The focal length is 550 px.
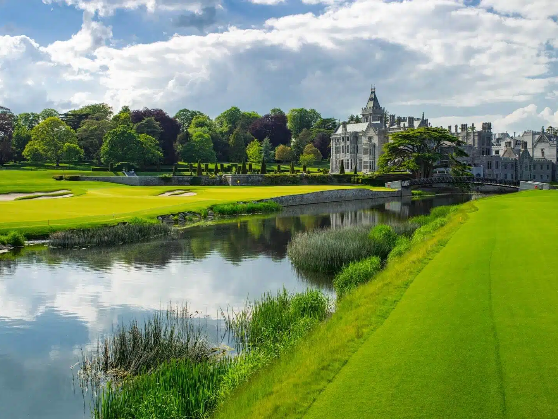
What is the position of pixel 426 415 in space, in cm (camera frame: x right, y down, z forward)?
(146, 204, 534)

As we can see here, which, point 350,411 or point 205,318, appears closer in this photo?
point 350,411

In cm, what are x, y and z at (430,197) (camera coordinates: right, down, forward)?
(1791, -144, 6359)

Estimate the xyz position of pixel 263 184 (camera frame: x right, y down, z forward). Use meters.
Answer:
(-1.95, -3.10, 69.05)

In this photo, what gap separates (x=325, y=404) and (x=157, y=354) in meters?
5.06

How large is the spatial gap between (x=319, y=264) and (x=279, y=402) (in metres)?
12.6

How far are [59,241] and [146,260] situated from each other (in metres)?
5.90

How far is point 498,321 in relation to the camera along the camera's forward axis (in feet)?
26.0

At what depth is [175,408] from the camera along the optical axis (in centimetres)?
764

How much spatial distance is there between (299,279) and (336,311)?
18.2ft

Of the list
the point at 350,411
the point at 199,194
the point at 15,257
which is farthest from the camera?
the point at 199,194

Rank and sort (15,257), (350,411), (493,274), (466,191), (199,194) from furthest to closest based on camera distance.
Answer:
(466,191), (199,194), (15,257), (493,274), (350,411)

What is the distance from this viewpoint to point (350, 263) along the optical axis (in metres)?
17.5

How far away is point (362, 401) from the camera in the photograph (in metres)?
5.84

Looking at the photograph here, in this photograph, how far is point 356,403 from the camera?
19.1 feet

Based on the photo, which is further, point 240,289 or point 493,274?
point 240,289

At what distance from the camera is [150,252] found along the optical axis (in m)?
23.0

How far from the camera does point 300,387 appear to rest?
667 centimetres

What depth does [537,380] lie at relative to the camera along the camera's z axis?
5.90m

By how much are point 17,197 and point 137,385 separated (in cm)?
3829

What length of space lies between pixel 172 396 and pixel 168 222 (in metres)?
25.3

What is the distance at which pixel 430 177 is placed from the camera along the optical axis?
71553 millimetres

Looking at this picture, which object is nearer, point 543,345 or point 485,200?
point 543,345
